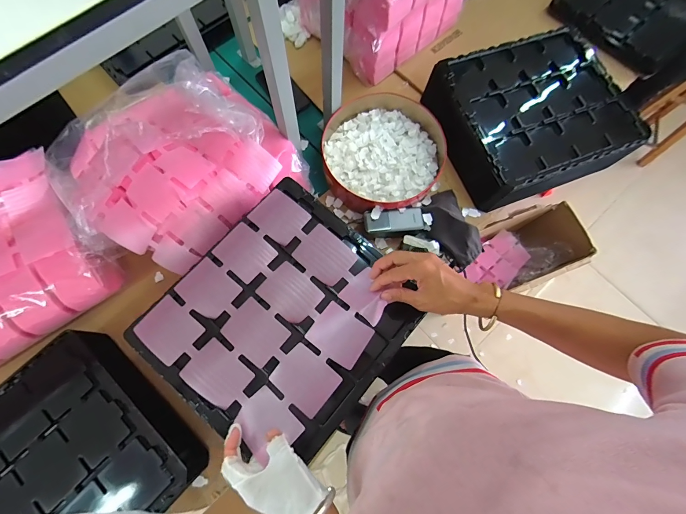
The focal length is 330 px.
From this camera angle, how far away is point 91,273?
1.935 ft

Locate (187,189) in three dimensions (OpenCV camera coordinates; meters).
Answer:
(-0.282, -0.123, 0.586)

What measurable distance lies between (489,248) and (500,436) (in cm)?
116.2

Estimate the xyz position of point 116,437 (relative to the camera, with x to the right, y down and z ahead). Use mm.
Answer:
(-372, 296, 525)

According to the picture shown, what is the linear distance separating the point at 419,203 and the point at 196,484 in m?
0.716

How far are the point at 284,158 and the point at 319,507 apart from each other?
1.875 feet

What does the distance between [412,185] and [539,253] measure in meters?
0.845

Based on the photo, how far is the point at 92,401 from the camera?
0.540 m

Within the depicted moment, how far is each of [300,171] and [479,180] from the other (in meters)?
0.392

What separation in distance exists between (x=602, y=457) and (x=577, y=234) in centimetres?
126.2

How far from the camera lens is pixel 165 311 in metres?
0.497

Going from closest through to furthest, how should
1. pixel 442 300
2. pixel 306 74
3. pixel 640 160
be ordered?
pixel 442 300, pixel 306 74, pixel 640 160

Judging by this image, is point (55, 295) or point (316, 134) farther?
point (316, 134)

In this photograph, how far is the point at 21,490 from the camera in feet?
1.621

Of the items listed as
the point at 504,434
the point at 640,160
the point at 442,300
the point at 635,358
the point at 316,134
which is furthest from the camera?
the point at 640,160

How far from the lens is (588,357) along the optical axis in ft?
1.343

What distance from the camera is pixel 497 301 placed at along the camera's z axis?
425mm

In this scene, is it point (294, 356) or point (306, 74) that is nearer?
point (294, 356)

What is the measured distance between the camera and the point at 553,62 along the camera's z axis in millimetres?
776

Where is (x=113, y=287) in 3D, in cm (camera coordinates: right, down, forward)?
(-45.9, 6.1, 63.9)

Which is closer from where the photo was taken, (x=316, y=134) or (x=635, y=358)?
(x=635, y=358)

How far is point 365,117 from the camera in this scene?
810 mm

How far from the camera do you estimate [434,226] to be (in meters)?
0.713
